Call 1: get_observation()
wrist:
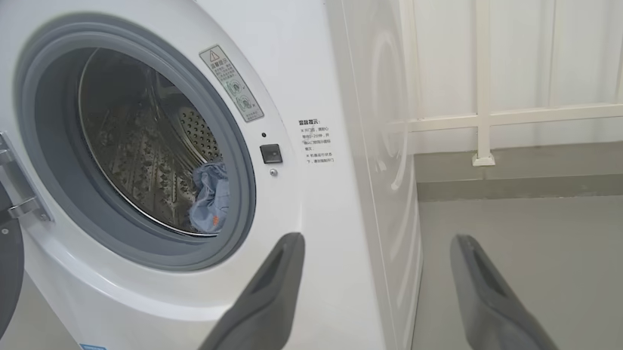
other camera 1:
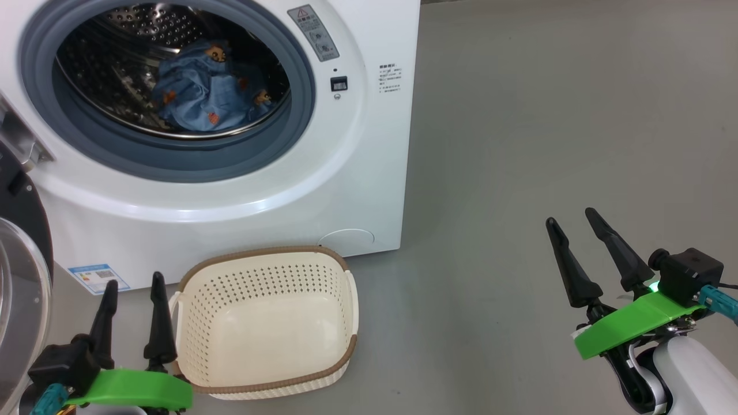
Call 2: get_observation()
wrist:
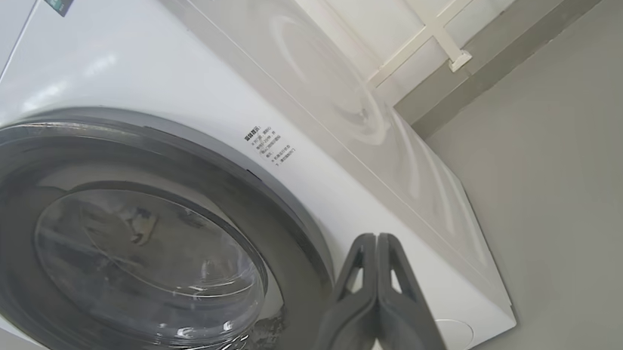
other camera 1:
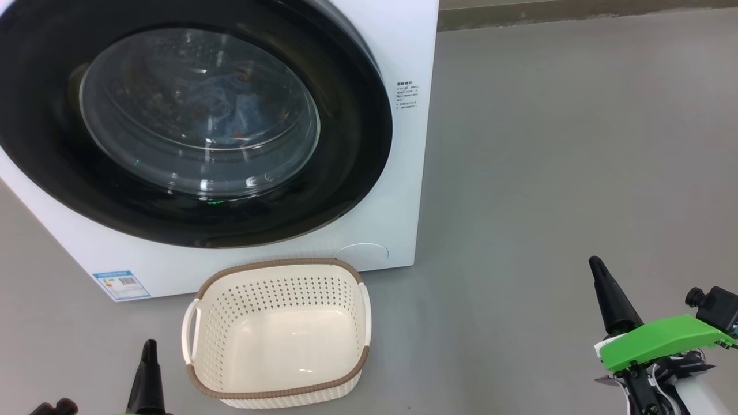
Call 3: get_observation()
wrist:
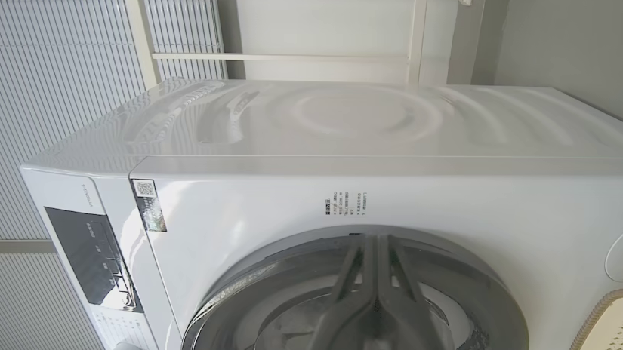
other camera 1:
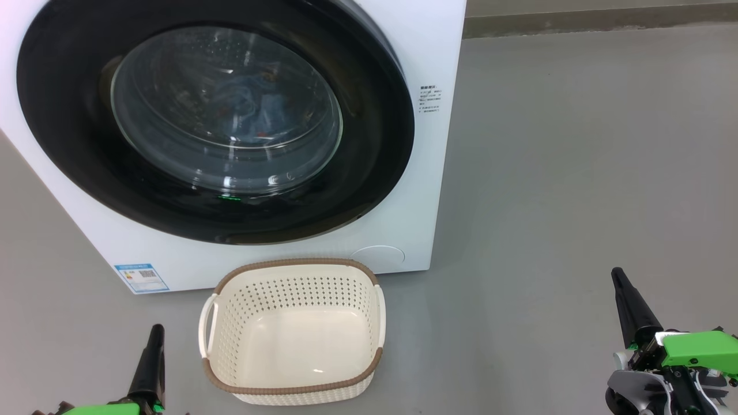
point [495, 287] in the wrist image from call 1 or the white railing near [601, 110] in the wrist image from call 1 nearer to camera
Point [495, 287] in the wrist image from call 1
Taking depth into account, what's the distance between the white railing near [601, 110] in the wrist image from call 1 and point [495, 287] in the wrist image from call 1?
Approx. 1310 mm
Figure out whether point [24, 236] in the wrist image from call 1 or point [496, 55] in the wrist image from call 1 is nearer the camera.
Point [24, 236] in the wrist image from call 1
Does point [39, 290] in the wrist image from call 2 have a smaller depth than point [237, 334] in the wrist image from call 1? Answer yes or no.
No
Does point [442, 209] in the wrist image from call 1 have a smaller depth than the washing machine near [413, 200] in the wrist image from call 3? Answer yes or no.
No
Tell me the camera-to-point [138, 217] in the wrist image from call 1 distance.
Approx. 640 mm
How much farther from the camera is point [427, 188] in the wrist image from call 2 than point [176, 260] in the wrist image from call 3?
159 mm
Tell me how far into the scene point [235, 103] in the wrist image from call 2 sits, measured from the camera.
Approx. 383 mm
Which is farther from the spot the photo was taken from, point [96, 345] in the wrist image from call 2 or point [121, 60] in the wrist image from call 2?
Point [96, 345] in the wrist image from call 2
